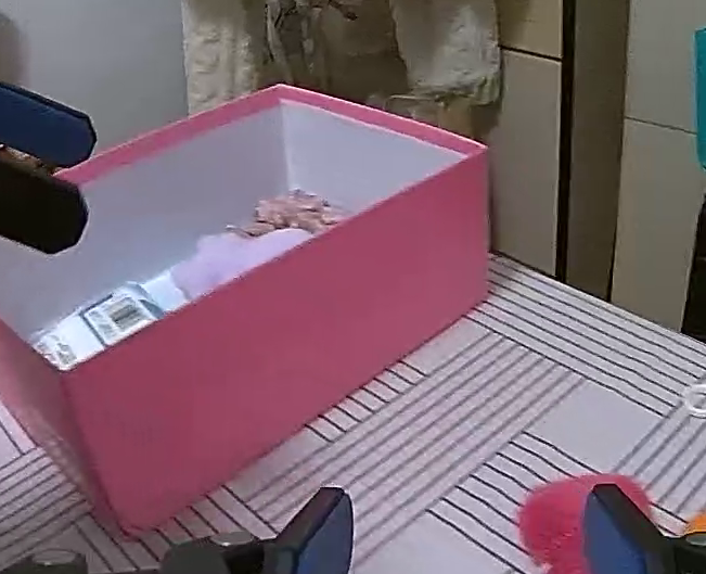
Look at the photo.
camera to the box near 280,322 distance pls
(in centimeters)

40.3 cm

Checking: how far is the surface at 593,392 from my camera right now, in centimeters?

44.8 cm

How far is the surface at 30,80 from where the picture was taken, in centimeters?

156.6 cm

